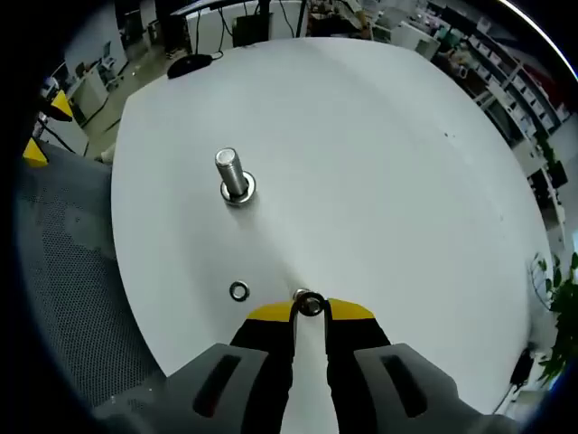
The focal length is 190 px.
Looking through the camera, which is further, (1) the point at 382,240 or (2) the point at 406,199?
(2) the point at 406,199

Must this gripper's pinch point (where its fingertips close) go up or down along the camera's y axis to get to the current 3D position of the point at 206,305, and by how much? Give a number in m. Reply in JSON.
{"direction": "down", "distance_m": 0.027}

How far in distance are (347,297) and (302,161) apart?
15.5 cm

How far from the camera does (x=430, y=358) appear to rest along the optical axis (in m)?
0.15

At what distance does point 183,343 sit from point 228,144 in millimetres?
233

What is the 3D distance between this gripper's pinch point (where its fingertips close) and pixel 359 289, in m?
0.07

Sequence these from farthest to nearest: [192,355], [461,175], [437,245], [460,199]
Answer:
[461,175], [460,199], [437,245], [192,355]

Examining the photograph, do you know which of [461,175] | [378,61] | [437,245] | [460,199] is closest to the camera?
[437,245]

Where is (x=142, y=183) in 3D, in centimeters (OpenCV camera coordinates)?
(-21.1, -4.4, 18.2)

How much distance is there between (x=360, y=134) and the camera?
24.6 centimetres

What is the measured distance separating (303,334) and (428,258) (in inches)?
6.61

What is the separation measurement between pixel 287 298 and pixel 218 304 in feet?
0.22

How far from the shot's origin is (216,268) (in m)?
0.16

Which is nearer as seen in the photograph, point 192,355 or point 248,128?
point 192,355

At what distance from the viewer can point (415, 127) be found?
0.917ft

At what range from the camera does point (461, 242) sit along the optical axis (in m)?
0.21

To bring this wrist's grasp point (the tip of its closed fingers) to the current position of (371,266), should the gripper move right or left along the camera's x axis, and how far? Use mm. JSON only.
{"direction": "right", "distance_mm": 58}

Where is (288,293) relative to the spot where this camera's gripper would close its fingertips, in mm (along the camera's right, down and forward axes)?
(-25, 14, 38)

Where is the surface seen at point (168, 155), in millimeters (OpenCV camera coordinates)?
(-181, -84, 200)

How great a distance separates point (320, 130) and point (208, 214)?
0.17 metres

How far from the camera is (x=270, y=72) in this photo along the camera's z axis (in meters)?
0.29

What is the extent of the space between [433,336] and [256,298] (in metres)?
0.21

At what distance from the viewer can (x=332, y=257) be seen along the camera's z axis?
0.597 ft

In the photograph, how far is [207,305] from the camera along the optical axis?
0.15 meters

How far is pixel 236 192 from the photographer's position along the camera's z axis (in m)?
0.17

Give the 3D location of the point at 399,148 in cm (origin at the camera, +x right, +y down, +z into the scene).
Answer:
(14.4, -10.3, 24.9)

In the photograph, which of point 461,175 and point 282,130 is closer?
point 282,130
